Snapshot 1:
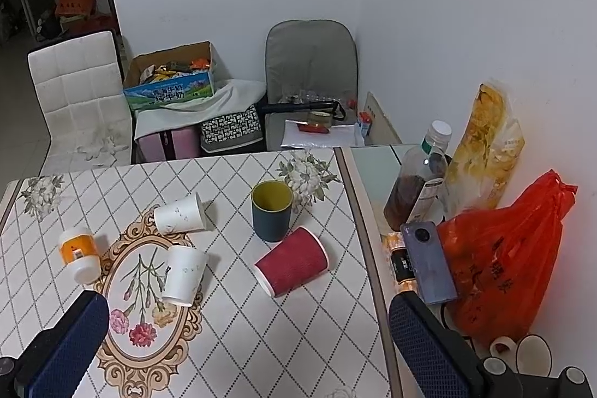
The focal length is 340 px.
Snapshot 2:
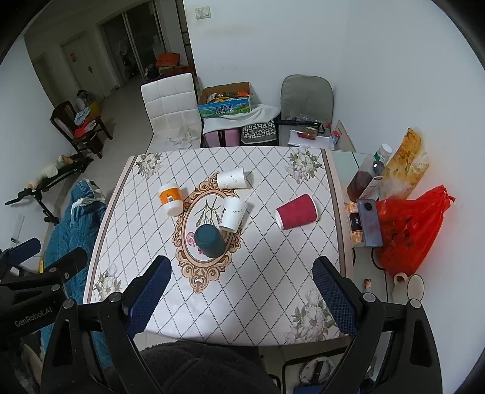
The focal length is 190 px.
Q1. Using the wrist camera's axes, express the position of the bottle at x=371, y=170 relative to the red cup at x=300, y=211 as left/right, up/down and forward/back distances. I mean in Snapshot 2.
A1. right: 216 mm, up: 125 mm and back: 83 mm

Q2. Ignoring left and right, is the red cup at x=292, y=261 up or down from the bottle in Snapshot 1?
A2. down

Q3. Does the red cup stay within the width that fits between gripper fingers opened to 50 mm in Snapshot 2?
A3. no

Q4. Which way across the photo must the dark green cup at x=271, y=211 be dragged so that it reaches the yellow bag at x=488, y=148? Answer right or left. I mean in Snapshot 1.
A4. right

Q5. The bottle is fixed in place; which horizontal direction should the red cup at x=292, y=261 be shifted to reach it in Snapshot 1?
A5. right

